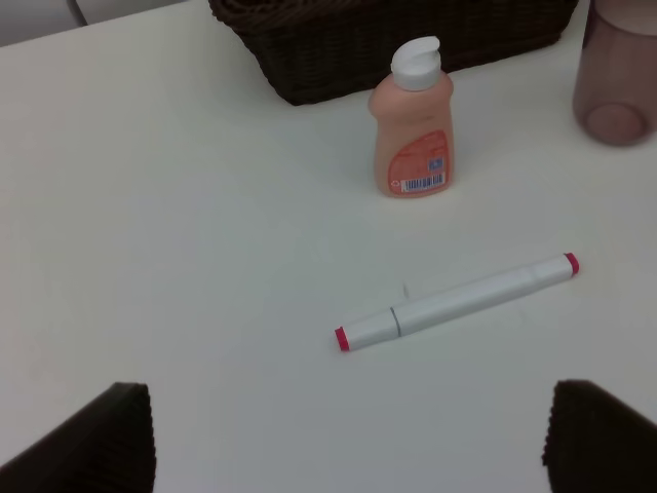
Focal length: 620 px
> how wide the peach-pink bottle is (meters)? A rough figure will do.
0.05 m
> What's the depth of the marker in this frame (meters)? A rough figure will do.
0.38 m
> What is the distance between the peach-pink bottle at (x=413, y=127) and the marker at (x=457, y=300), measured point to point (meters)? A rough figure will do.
0.11 m
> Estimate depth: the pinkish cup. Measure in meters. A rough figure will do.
0.40 m
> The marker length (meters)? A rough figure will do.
0.16 m
